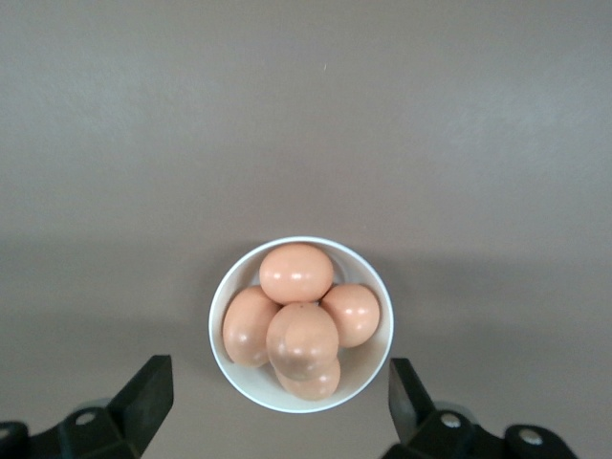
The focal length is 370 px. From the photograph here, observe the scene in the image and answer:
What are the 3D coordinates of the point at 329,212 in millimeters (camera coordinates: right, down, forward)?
(16, -14, 275)

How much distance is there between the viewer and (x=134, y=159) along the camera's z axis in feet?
0.867

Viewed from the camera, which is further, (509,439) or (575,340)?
(575,340)

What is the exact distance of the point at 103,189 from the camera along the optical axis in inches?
10.47

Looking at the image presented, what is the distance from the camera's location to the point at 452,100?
0.269 metres

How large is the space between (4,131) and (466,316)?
0.367 meters

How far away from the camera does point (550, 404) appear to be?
303 mm

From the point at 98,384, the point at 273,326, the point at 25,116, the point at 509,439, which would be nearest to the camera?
the point at 509,439

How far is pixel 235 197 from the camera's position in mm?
271

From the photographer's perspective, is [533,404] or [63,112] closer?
[63,112]

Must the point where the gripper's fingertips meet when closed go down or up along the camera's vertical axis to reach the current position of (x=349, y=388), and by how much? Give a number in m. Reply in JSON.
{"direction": "down", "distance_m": 0.046}

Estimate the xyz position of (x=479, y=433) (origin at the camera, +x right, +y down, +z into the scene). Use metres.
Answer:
(0.048, 0.057, 0.103)

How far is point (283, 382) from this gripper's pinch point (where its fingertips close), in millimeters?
86

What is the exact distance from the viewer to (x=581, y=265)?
0.290 metres

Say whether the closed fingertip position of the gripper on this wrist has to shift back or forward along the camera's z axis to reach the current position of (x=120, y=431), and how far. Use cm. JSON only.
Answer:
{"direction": "back", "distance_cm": 5.3}

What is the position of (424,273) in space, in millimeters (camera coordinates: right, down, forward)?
(89, 32, 284)

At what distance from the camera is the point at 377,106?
0.877 feet

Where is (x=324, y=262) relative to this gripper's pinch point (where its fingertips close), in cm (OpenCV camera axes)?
(2.2, -3.9, 8.0)

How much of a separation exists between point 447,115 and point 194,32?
0.621 ft

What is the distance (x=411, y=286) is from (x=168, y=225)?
189mm

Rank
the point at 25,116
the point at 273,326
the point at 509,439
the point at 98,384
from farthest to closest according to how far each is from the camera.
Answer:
the point at 98,384 > the point at 25,116 > the point at 273,326 > the point at 509,439

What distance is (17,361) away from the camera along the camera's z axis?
279 millimetres

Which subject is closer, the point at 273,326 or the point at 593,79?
the point at 273,326

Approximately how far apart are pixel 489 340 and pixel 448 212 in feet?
0.359

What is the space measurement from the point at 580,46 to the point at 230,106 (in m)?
0.259

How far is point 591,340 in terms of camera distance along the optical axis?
0.298 metres

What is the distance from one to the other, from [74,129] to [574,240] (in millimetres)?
383
